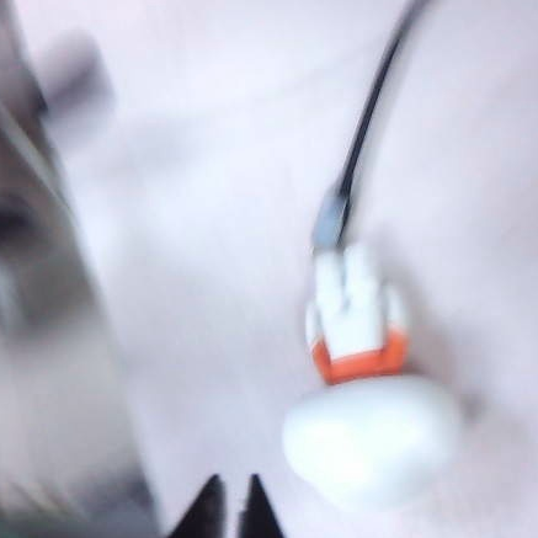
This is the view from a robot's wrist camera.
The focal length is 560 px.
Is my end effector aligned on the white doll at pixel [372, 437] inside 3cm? No.
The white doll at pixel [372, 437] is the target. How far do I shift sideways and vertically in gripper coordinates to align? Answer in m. Right by 0.033m, then down by 0.055m.
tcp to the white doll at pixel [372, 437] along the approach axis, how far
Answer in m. Roughly 0.058m.
